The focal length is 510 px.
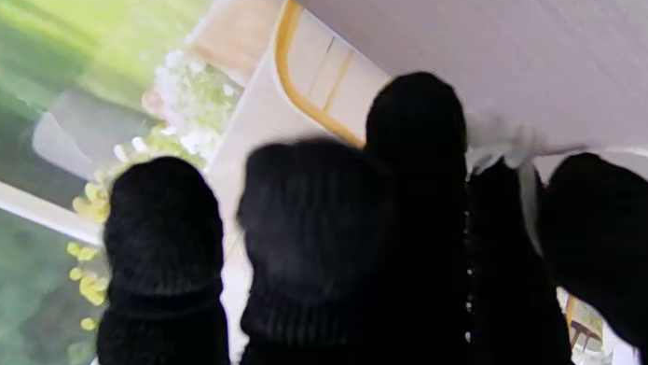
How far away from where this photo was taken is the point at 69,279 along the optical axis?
0.324 metres

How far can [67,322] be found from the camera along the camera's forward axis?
326 millimetres

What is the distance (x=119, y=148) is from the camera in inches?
13.09

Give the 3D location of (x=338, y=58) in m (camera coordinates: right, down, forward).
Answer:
(0.014, -0.102, 0.418)

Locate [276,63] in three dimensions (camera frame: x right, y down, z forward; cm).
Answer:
(-3.5, -9.1, 39.3)

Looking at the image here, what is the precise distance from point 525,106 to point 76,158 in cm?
29.1

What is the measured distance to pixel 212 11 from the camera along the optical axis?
14.41 inches

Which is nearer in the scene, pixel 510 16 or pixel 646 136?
pixel 510 16

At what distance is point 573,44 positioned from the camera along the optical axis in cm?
25.4

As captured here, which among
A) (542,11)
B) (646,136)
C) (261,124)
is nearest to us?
(542,11)

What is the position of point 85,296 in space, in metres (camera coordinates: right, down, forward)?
(-0.148, 0.071, 0.329)

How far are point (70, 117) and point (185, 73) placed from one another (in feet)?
0.255

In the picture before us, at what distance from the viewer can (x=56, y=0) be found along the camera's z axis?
12.35 inches

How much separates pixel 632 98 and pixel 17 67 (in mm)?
348

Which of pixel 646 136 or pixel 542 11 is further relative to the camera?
pixel 646 136

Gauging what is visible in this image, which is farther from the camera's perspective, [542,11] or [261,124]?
[261,124]

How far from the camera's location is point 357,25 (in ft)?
1.151

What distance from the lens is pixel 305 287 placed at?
6.5 cm

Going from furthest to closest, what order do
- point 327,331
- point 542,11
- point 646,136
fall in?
point 646,136, point 542,11, point 327,331

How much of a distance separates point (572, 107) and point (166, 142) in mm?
265

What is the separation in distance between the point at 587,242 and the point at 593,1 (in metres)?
0.187

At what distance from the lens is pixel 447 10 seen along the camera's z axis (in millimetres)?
283
